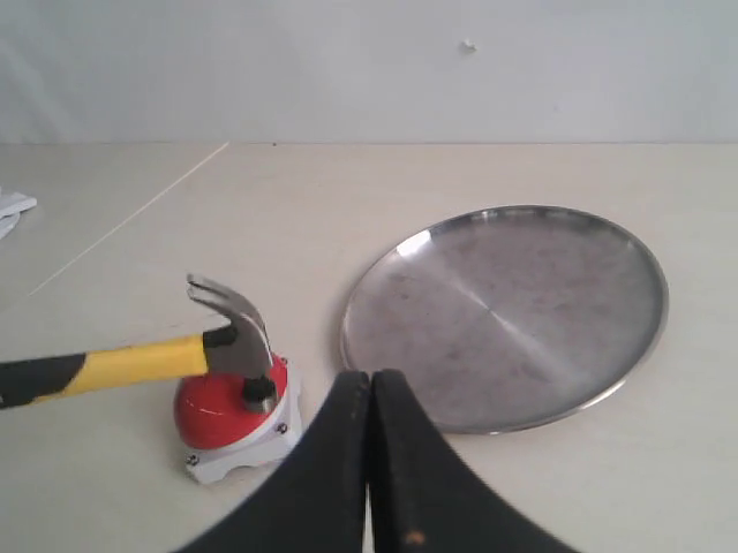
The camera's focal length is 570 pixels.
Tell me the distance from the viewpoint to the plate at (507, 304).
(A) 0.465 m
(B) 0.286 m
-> (A) 0.465 m
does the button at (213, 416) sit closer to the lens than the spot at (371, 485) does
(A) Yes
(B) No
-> (B) No
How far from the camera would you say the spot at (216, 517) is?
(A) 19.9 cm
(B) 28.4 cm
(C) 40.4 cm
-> (C) 40.4 cm
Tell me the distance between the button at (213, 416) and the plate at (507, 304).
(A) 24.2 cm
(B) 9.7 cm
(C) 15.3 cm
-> (A) 24.2 cm
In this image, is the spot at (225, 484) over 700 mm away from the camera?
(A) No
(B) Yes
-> (A) No
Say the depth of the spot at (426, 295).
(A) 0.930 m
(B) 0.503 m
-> (B) 0.503 m
